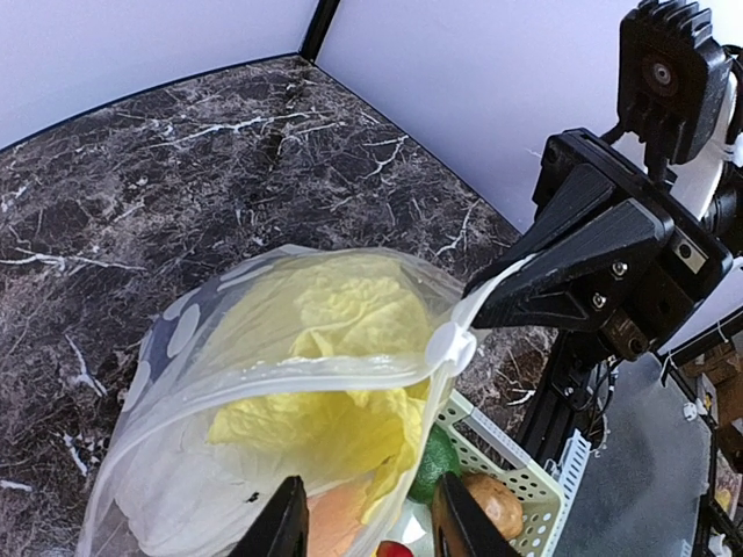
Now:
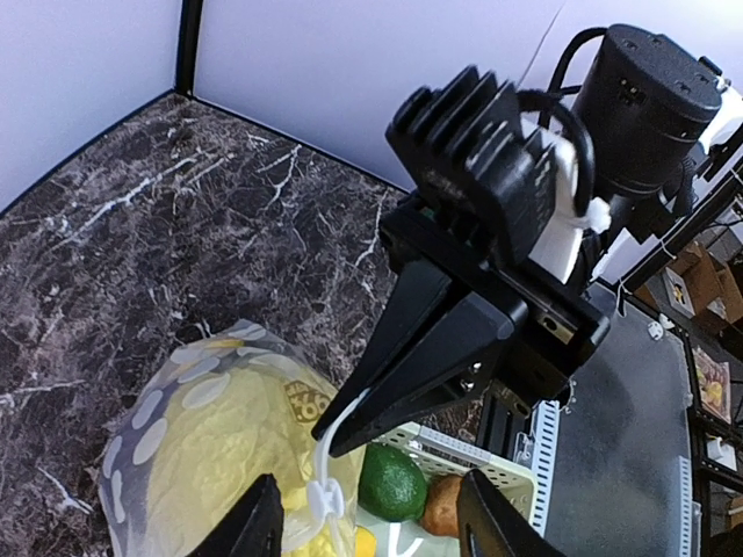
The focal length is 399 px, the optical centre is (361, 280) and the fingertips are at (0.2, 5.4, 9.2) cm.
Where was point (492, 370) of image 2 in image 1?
[625, 291]
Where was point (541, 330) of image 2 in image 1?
[675, 258]
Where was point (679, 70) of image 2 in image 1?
out of view
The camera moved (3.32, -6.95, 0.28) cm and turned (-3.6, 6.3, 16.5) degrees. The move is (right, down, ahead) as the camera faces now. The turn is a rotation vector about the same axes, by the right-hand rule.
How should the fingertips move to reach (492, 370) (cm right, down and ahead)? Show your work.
Match in image 1: (625, 291)
Lens distortion: too large to triangulate
Estimated depth ≈ 15.1 cm
Right of the camera ≈ 5.3 cm
Down from the camera ≈ 3.6 cm
Offset = (right, down, depth) − fingertips = (5.3, 3.6, 15.1) − (0.2, 5.4, 9.2) = (5.1, -1.8, 5.9) cm
Between the fingers? no
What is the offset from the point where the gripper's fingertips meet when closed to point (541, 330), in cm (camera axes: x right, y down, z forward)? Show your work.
Match in image 1: (675, 258)
Lens distortion: too large to triangulate
Estimated depth ≈ 14.2 cm
Right of the camera ≈ 6.9 cm
Down from the camera ≈ 1.9 cm
Offset = (right, down, depth) − fingertips = (6.9, 1.9, 14.2) − (0.2, 5.4, 9.2) = (6.7, -3.5, 5.0) cm
Between the fingers? no
